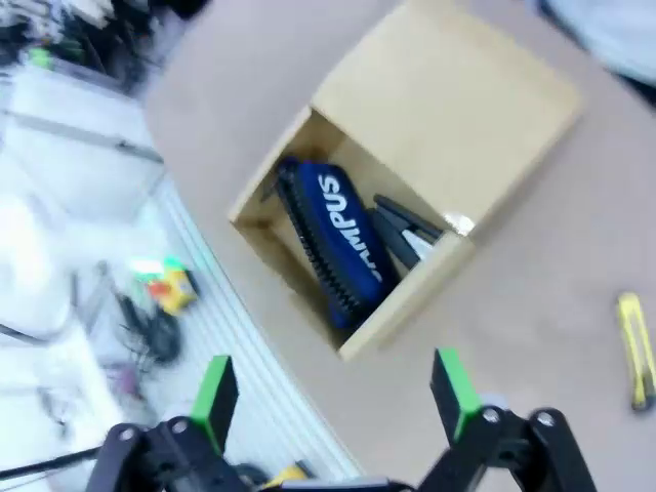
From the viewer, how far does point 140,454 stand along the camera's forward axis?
0.273 feet

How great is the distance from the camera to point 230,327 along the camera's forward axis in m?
0.76

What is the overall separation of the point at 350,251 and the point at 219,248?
28.9 cm

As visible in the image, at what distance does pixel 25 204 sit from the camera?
1.960ft

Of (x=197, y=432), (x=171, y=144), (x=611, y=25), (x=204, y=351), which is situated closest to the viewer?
(x=197, y=432)

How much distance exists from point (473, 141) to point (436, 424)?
0.33 meters

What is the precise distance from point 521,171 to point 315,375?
371mm

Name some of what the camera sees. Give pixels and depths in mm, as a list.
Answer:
- black stapler (407,233): 429 mm
- pouch (338,243): 385 mm
- box (401,297): 357 mm

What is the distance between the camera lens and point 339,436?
1.573 feet

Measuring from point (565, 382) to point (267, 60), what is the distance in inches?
24.98

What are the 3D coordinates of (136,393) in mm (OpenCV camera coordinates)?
(-571, 418, 950)

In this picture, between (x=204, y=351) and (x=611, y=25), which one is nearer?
(x=611, y=25)

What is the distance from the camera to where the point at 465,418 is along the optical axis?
97 mm

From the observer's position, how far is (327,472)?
2.080ft

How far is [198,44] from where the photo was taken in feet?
2.14

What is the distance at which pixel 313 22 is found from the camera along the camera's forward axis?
0.52 meters

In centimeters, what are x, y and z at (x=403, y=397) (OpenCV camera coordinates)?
(9.5, 18.2, 43.7)

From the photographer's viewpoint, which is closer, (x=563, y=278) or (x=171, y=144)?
(x=563, y=278)
